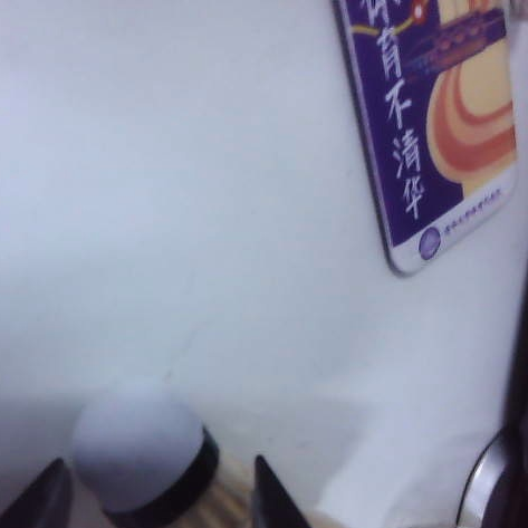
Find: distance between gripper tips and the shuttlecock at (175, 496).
Approx. 0.7 cm.
